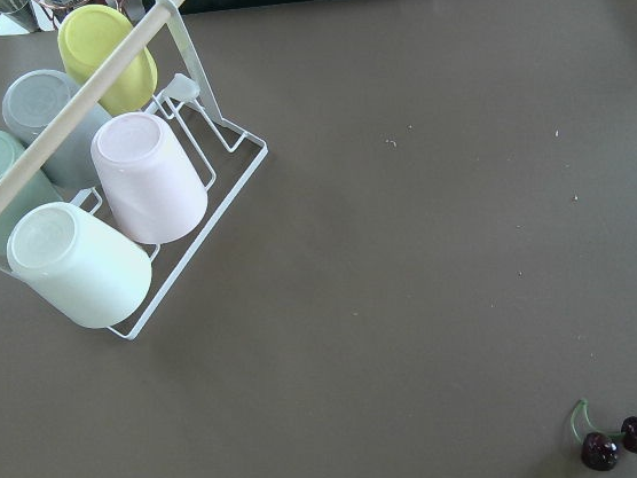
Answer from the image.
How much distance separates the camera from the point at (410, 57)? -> Roughly 22.5 inches from the viewpoint.
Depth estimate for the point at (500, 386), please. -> Looks like 18.1 inches.
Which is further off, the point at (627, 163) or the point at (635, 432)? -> That would be the point at (627, 163).
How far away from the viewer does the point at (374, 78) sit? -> Roughly 22.2 inches.
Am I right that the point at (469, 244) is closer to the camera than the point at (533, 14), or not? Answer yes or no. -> yes
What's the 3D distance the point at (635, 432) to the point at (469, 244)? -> I'd say 7.9 inches.
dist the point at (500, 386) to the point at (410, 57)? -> Roughly 13.6 inches in a straight line.
